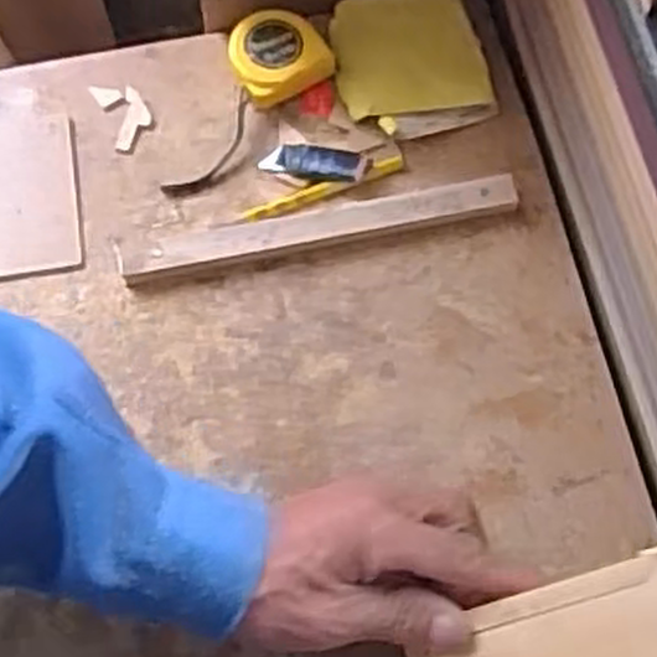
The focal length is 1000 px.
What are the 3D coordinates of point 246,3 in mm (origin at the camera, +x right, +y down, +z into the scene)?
(-51, -203, 629)

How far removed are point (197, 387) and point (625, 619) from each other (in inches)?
10.24

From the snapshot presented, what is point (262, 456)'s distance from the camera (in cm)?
53.8

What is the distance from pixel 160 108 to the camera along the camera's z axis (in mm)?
630

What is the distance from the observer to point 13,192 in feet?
1.964

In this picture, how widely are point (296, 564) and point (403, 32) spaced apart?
0.369 m

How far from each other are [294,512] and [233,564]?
36 millimetres

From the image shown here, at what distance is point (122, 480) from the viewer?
41.8cm

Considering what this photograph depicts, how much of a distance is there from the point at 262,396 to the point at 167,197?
0.458 ft

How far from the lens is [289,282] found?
581 millimetres

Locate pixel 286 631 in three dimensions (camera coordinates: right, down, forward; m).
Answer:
(-0.017, 0.129, 0.425)

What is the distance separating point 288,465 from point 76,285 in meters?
0.163

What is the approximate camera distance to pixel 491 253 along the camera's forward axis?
58.2 centimetres

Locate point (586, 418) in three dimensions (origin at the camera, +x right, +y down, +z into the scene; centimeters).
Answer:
(14.4, 5.0, 54.5)

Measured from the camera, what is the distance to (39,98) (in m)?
0.629

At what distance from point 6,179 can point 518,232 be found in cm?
30.5

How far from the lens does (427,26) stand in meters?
0.642

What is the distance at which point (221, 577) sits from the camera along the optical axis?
423mm
